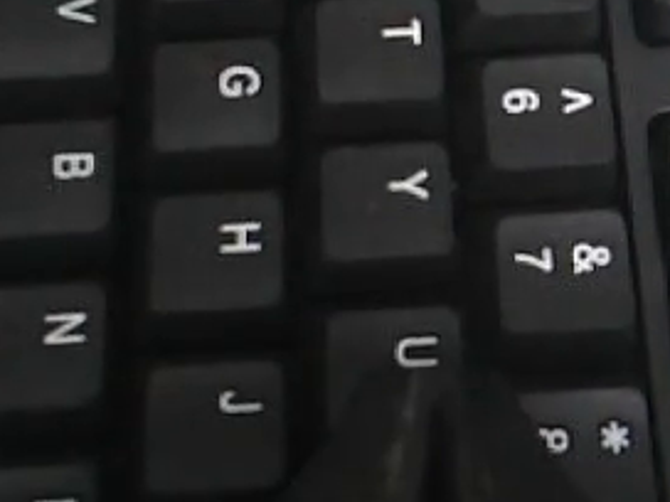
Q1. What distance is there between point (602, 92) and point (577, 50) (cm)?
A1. 0.8 cm

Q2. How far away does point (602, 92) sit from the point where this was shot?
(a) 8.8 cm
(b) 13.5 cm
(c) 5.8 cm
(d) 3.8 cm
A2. b

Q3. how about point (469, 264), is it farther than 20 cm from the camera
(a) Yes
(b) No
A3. b

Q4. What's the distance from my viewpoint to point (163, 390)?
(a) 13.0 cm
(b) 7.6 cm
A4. a

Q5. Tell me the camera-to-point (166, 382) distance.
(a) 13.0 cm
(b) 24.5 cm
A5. a

